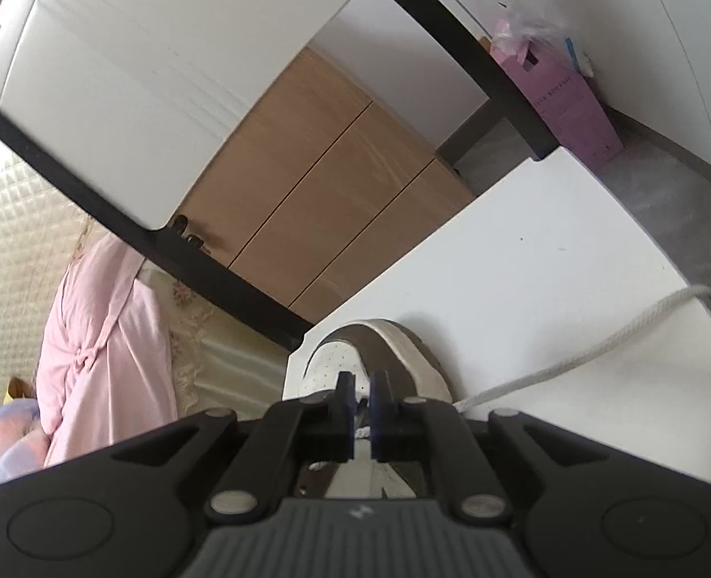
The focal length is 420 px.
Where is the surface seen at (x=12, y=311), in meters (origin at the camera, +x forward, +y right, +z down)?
(1.077, -1.154, 0.084)

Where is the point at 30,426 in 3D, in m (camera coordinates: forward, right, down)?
(0.970, -1.005, 0.431)

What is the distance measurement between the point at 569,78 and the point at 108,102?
26.92 inches

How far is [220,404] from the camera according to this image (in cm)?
66.9

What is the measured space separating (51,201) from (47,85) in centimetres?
82.2

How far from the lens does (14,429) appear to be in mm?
911

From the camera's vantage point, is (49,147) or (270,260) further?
(270,260)

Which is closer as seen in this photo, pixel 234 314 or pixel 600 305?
pixel 600 305

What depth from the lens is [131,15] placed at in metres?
0.239

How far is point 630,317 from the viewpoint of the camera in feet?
0.602

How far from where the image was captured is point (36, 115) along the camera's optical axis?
0.289m

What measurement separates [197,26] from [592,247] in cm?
30.7

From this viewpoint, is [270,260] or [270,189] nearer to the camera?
[270,189]

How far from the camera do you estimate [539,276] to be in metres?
0.246

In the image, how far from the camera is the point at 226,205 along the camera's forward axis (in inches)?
26.31

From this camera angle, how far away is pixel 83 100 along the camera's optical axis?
283 millimetres

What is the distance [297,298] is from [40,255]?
2.712 feet
